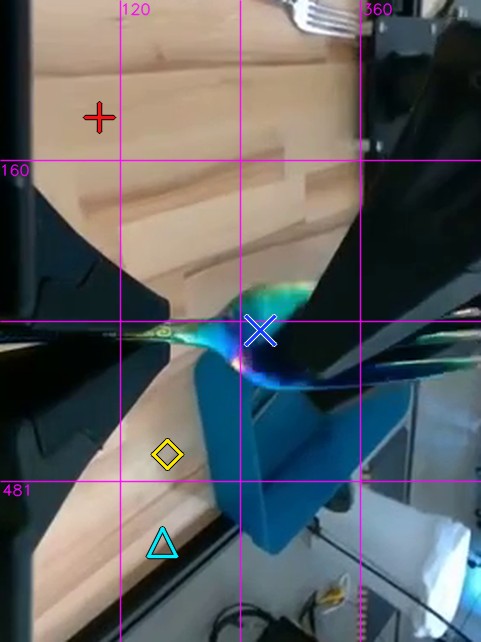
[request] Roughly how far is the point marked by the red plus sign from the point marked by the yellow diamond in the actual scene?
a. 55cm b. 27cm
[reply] b.
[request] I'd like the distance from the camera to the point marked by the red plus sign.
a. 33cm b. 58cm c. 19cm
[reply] a.
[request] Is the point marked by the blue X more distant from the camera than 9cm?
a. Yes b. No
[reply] a.
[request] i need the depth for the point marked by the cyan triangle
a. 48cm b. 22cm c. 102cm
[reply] a.
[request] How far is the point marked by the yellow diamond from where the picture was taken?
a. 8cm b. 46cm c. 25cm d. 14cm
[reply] b.
